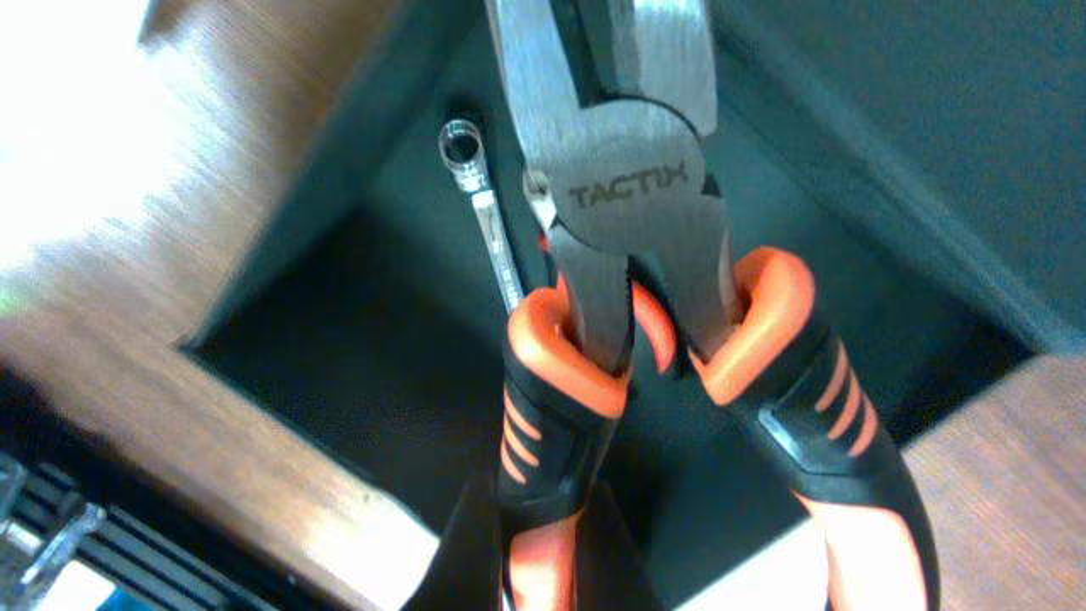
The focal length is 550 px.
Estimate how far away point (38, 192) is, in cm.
26.0
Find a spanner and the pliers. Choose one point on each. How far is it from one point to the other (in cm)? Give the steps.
Spanner: pixel (484, 223), depth ≈ 23.5 cm
Pliers: pixel (628, 189), depth ≈ 7.8 cm
Offset in the image plane ≈ 4.0 cm
Depth offset = 23.5 - 7.8 = 15.7 cm
Total distance = √(offset in the image plane² + depth offset²) = √(4.0² + 15.7²) = 16.2 cm
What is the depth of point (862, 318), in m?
0.231
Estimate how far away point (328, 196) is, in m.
0.195
